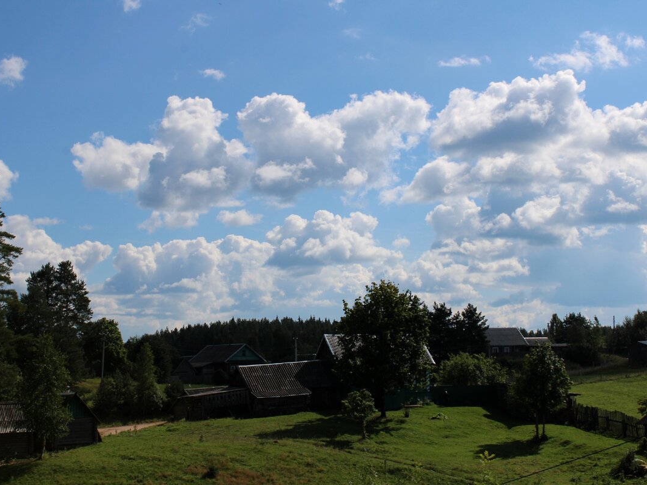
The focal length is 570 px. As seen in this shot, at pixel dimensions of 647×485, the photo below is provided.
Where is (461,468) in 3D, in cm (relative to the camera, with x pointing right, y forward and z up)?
(746, 3072, -1223)

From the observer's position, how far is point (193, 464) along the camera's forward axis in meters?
30.6

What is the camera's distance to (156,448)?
33.6 meters

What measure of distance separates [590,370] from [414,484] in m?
58.8

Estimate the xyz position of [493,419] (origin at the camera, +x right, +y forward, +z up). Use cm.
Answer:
(1489, 4969, -1545)

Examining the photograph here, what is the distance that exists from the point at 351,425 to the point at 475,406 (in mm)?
17809

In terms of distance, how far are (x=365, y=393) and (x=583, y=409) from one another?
1777cm

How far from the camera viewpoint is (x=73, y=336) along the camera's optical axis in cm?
7510

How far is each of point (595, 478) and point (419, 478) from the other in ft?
29.6

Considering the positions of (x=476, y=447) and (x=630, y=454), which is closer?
(x=630, y=454)

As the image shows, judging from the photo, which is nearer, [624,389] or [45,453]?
[45,453]

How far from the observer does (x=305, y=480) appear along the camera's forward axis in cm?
2900

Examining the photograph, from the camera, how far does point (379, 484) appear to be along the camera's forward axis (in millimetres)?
15103

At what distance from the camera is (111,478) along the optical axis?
96.6 feet

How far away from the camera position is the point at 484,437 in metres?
42.0

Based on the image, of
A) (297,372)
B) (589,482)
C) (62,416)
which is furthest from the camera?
(297,372)

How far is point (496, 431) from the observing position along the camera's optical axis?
44554 millimetres

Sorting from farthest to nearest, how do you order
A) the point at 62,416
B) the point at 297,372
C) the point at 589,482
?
the point at 297,372, the point at 62,416, the point at 589,482

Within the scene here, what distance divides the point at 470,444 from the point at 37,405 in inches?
1085

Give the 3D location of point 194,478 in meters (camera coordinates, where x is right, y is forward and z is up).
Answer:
(-6.54, 29.20, -12.04)

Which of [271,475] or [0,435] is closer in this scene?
[271,475]

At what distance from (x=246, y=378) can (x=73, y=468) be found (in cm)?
2127

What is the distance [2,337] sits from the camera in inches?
1560
